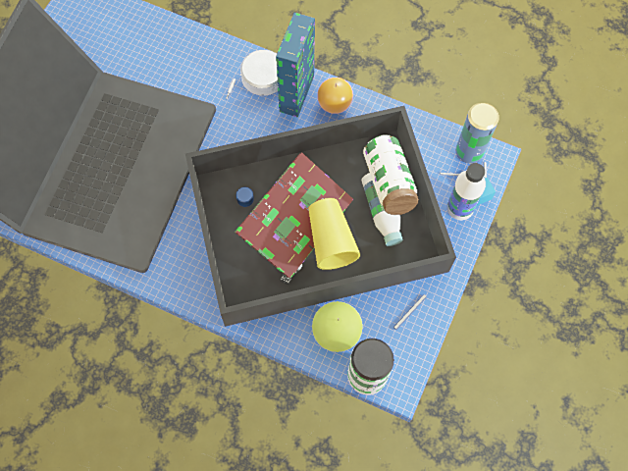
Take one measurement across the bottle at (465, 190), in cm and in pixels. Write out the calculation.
Actual size ≈ 4.6 cm
Edge pixels: (454, 185), (479, 197)
Apparent size = sqrt((479 - 454)^2 + (197 - 185)^2) = 28 px
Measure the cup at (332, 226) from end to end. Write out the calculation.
Actual size ≈ 11.8 cm
Edge pixels: (328, 198), (339, 267)
Apparent size = sqrt((339 - 328)^2 + (267 - 198)^2) = 70 px
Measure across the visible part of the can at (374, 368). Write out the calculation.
Actual size ≈ 6.2 cm
Edge pixels: (350, 360), (389, 373)
Apparent size = sqrt((389 - 350)^2 + (373 - 360)^2) = 41 px
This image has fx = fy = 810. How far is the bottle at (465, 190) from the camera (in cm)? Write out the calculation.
Distance = focal length * actual size / apparent size = 810 * 4.6 / 28 = 133.1 cm
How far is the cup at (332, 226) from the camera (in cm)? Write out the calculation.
Distance = focal length * actual size / apparent size = 810 * 11.8 / 70 = 136.5 cm
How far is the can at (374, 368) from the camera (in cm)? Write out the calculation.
Distance = focal length * actual size / apparent size = 810 * 6.2 / 41 = 122.5 cm
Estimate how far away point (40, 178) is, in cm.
144.2
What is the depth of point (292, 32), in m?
1.376
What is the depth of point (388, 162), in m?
1.362
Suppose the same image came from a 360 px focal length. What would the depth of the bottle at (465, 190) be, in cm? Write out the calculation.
Distance = focal length * actual size / apparent size = 360 * 4.6 / 28 = 59.1 cm
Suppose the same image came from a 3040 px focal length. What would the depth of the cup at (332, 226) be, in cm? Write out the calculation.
Distance = focal length * actual size / apparent size = 3040 * 11.8 / 70 = 512.5 cm
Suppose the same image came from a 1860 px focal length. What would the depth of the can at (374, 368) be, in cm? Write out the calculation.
Distance = focal length * actual size / apparent size = 1860 * 6.2 / 41 = 281.3 cm
